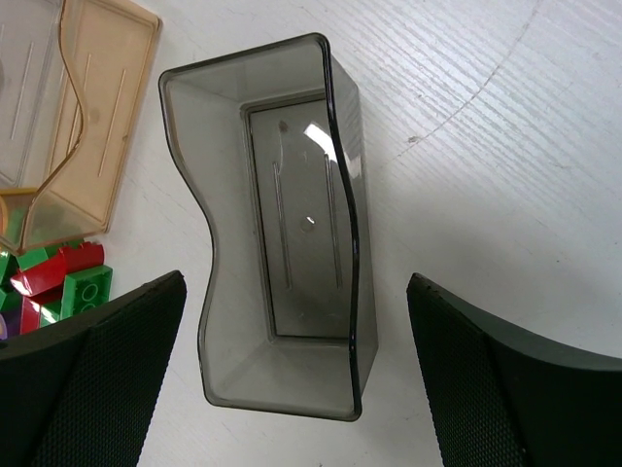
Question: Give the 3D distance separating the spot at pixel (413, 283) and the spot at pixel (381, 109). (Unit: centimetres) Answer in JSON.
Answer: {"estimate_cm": 10.3}

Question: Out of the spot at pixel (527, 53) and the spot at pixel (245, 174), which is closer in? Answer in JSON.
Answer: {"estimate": "spot at pixel (527, 53)"}

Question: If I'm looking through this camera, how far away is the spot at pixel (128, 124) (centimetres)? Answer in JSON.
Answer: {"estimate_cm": 25.8}

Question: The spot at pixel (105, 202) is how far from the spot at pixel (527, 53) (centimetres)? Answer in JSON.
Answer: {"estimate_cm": 27.7}

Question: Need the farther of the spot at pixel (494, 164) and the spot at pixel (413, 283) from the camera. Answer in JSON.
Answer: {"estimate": "spot at pixel (494, 164)"}

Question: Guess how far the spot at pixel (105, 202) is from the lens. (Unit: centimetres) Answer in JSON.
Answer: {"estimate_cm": 27.6}

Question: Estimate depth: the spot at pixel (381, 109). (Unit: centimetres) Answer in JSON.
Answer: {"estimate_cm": 20.2}

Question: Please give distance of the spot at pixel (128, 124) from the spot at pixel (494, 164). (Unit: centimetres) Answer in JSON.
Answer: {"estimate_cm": 23.0}

